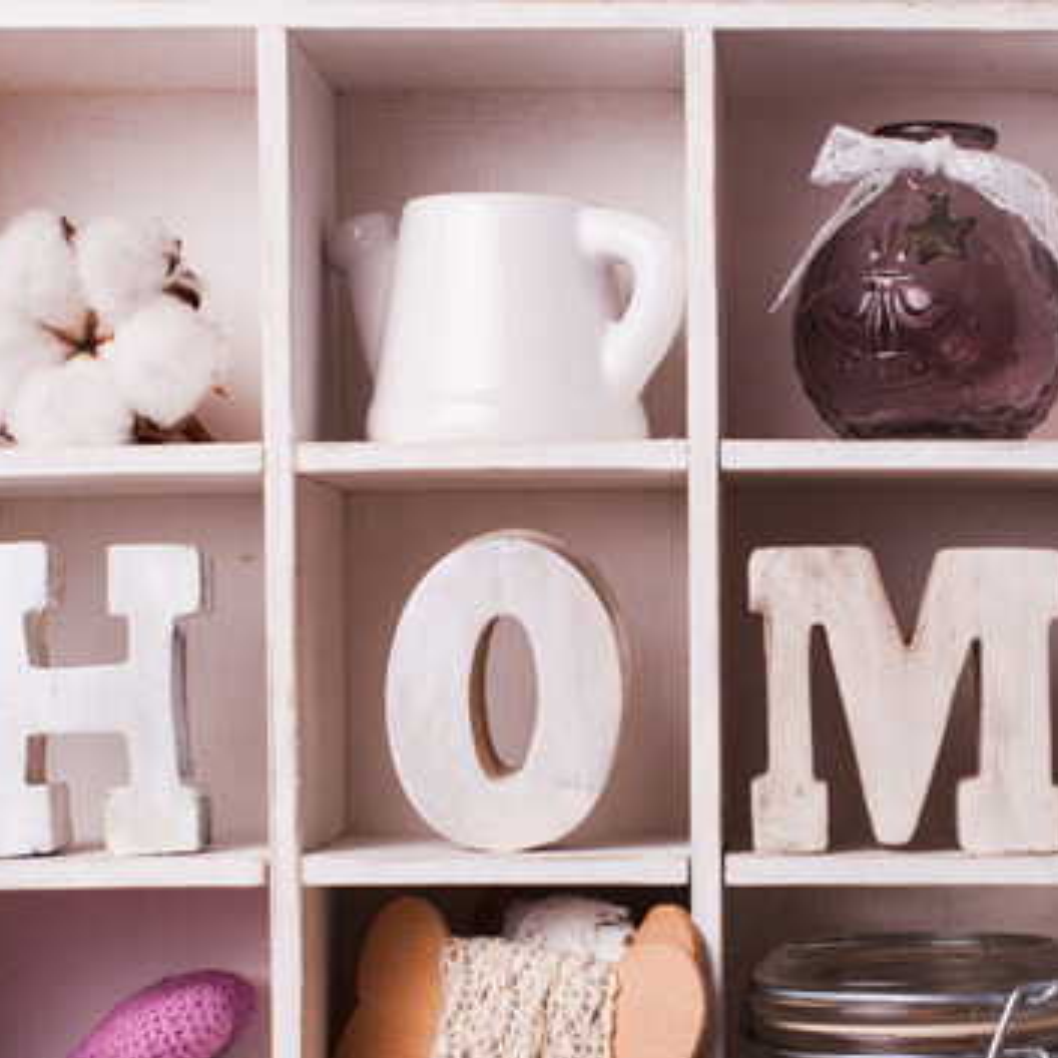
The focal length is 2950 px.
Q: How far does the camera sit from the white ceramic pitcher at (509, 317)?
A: 93.2 centimetres
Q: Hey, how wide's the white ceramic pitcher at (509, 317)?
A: 10.3 centimetres
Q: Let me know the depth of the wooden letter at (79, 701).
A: 92.8 centimetres
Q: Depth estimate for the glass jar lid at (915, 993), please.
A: 92.1 centimetres
